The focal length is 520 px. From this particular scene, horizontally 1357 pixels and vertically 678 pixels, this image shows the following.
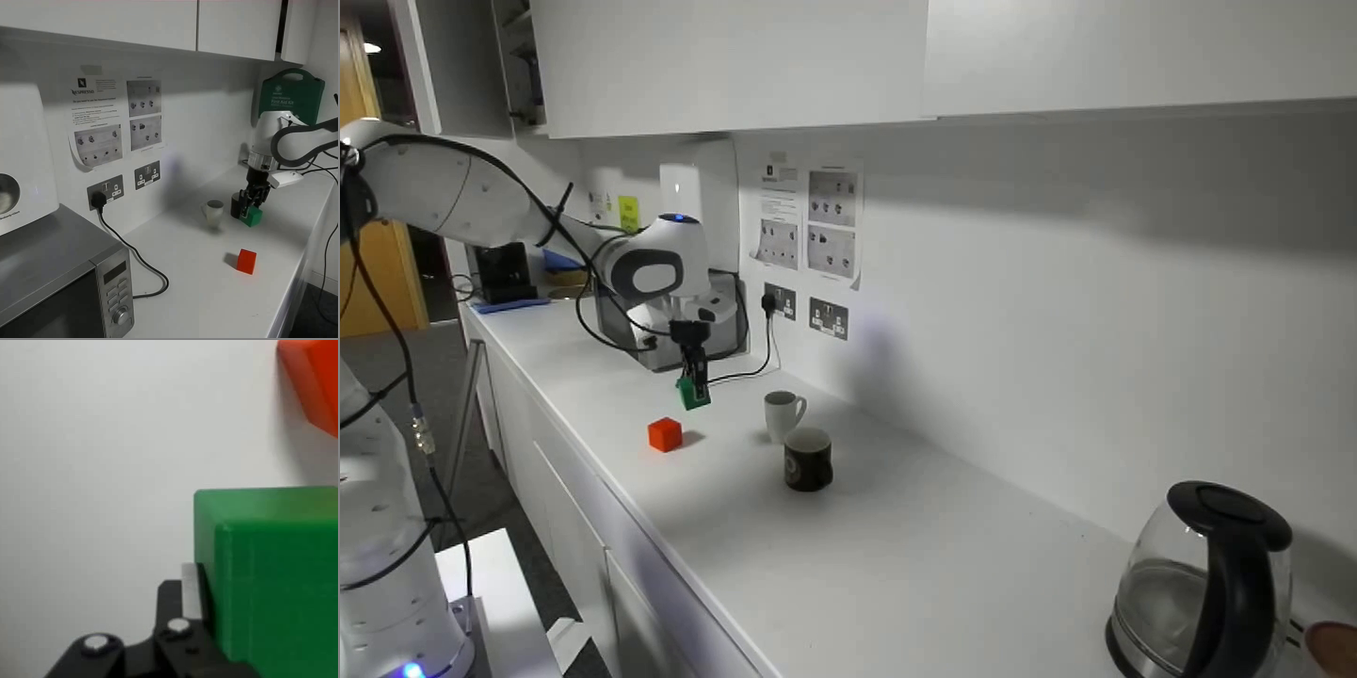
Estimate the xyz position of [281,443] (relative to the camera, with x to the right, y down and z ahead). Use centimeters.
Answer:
(6.4, -3.7, 29.8)

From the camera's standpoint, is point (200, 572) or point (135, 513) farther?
point (135, 513)

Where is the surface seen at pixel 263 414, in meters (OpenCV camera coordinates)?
(0.053, -0.052, 0.291)

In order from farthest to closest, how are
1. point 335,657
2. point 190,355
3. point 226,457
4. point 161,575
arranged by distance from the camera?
point 161,575 > point 226,457 > point 190,355 > point 335,657

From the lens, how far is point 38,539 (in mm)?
305

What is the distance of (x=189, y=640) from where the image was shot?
0.396 ft

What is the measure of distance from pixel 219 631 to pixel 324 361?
0.14 m

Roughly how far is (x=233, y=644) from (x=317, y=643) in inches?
0.93

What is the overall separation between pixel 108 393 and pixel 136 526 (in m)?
0.08

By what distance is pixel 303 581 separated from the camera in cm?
14.0

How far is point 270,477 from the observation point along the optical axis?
304mm

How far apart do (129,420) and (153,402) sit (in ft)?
0.05

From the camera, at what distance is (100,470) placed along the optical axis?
0.965 feet

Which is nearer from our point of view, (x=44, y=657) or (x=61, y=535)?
(x=61, y=535)

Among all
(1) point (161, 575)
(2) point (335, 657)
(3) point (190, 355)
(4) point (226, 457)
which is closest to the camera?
(2) point (335, 657)

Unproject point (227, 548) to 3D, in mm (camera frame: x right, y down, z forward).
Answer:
(16, 11, 138)

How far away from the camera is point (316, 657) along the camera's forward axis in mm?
145

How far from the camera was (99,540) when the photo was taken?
308 millimetres

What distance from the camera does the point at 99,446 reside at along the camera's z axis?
11.39 inches

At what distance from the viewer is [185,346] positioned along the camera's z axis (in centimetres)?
27.5

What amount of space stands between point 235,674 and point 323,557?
0.173 feet

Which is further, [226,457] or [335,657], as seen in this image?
[226,457]
